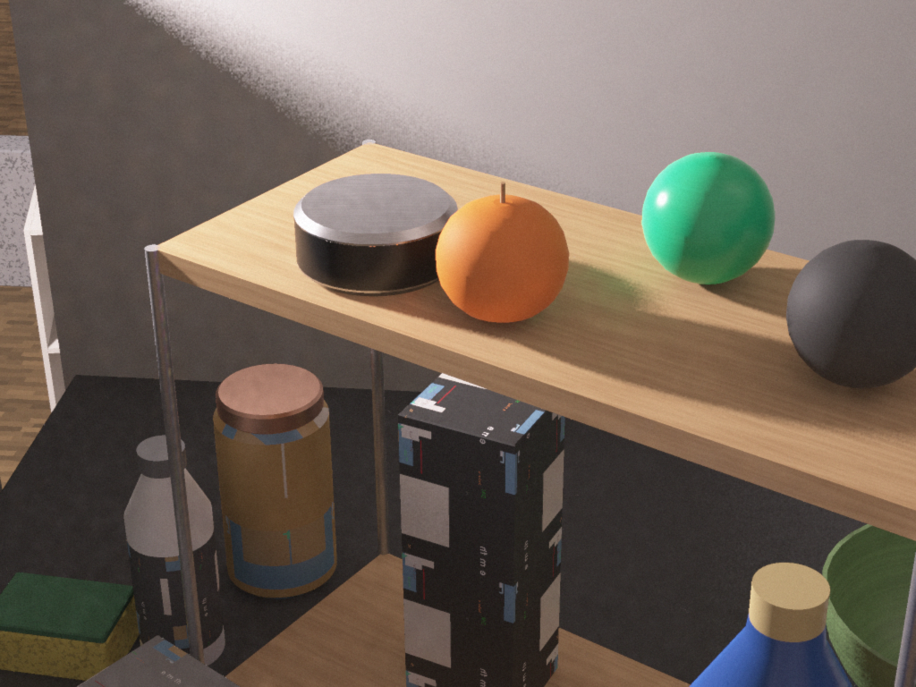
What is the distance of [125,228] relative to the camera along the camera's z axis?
1328 mm

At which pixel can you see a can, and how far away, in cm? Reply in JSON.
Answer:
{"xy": [371, 233], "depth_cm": 79.5}

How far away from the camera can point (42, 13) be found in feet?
4.087

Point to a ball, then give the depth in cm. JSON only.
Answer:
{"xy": [856, 314], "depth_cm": 68.8}

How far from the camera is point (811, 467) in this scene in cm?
67.1

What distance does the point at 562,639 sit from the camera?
3.481 feet

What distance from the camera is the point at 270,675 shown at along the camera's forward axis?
1.031 meters

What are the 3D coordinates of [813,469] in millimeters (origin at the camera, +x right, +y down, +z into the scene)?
(149, 53, 670)

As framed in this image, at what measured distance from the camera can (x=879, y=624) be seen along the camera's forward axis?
1.066 meters

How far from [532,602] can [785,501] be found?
33.3 cm

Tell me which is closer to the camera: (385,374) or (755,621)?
(755,621)

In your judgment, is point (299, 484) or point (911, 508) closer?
point (911, 508)

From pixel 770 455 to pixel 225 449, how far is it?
48.6 cm

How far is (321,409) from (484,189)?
0.742ft

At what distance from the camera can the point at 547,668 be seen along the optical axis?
1017 millimetres

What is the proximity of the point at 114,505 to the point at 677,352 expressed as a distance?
606 mm

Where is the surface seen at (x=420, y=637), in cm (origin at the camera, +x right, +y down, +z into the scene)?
(-2.3, 18.0, 98.4)

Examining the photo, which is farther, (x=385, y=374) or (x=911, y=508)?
(x=385, y=374)

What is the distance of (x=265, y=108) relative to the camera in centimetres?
126.4
